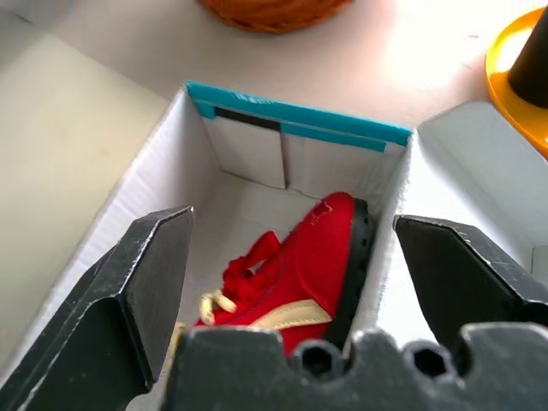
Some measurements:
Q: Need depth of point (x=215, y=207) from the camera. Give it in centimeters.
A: 24 centimeters
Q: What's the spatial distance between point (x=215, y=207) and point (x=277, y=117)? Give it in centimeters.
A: 9 centimeters
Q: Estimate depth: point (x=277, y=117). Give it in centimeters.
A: 18 centimeters
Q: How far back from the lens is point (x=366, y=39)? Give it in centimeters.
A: 30 centimeters
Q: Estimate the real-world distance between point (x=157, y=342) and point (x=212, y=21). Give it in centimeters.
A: 35 centimeters
